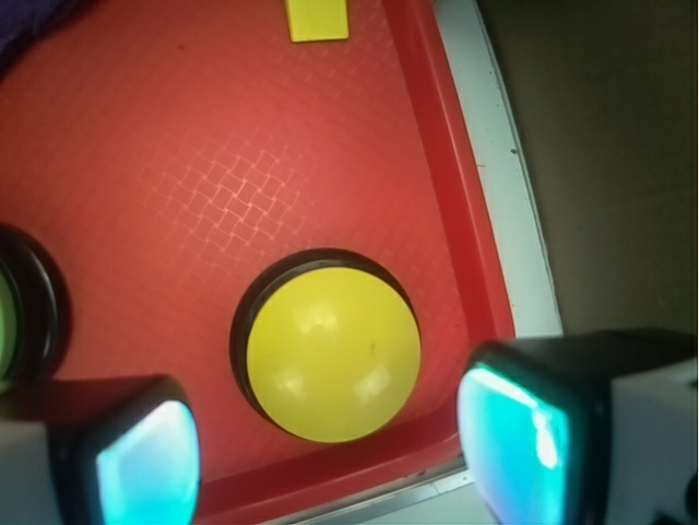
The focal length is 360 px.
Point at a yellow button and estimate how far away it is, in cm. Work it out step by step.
Pixel: (333, 343)
Edges: (333, 267), (333, 442)
Size in pixels = 442 - 267 = 175 px
True size ~ 6.9 cm
Depth = focal length * true size / size in pixels = 360 * 6.9 / 175 = 14.2 cm
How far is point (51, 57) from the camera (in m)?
0.155
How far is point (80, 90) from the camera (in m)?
0.157
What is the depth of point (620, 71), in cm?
13.4
